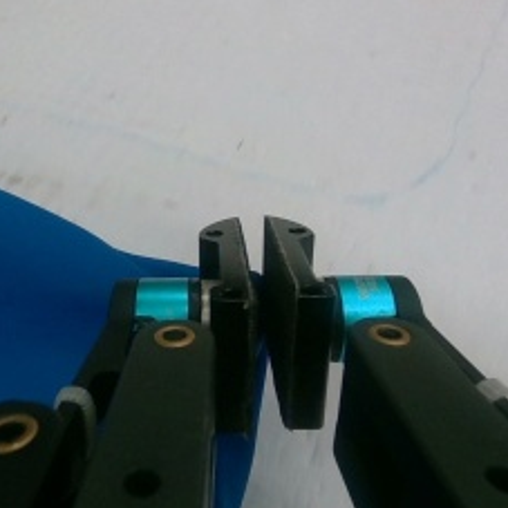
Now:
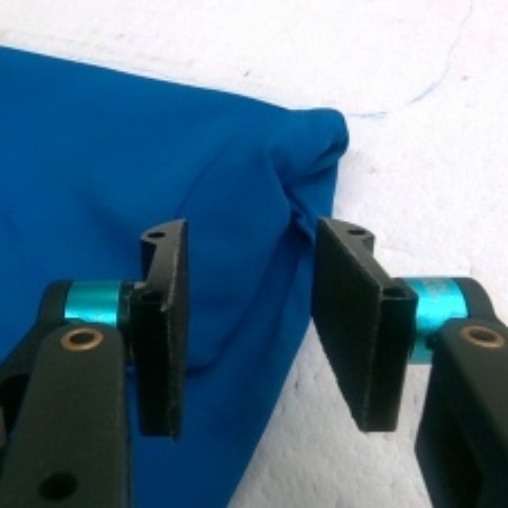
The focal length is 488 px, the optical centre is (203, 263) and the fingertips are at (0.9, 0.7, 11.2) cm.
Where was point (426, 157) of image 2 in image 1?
[427, 254]
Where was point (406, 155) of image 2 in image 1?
[405, 250]
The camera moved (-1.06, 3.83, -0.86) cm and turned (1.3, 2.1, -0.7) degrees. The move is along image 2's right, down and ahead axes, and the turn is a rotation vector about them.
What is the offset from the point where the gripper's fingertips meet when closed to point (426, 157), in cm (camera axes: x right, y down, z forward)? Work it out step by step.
Match in image 1: (427, 254)
Lens distortion: small
Corrected for the turn = (427, 254) rotated by (-1.3, -2.1, 0.7) degrees = (406, 268)
Disparity in y = 268 - 157 = 111 px
Pixels from centre = 268 - 263 = 5 px
Depth = (focal length × move down - pixels from centre × move ahead) / disparity = (488 × 3.83 - 5 × (-0.86)) / 111 = (1869.04 - (-4.3)) / 111 = 1873.34 / 111 = 16.9 cm
Right of the camera = (x - centre x) × depth / focal length = (426 - 203) × 16.9 / 488 = 7.7 cm
Down from the camera = (y - centre y) × depth / focal length = (157 - 263) × 16.9 / 488 = -3.7 cm
Offset = (right, down, depth) - fingertips = (7.7, -3.7, 16.9) - (0.9, 0.7, 11.2) = (6.8, -4.4, 5.7) cm
Would the fingertips close on that exact spot? no
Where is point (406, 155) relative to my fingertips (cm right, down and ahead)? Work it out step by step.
Match in image 1: (405, 250)
Lens distortion: small
Corrected for the turn = (405, 250) rotated by (-1.3, -2.1, 0.7) degrees = (384, 264)
Disparity in y = 264 - 155 = 109 px
Pixels from centre = 264 - 263 = 1 px
Depth = (focal length × move down - pixels from centre × move ahead) / disparity = (488 × 3.83 - 1 × (-0.86)) / 109 = (1869.04 - (-0.86)) / 109 = 1869.9 / 109 = 17.2 cm
Right of the camera = (x - centre x) × depth / focal length = (406 - 203) × 17.2 / 488 = 7.2 cm
Down from the camera = (y - centre y) × depth / focal length = (155 - 263) × 17.2 / 488 = -3.8 cm
Offset = (right, down, depth) - fingertips = (7.2, -3.8, 17.2) - (0.9, 0.7, 11.2) = (6.3, -4.5, 6.0) cm
Would the fingertips close on that exact spot? no
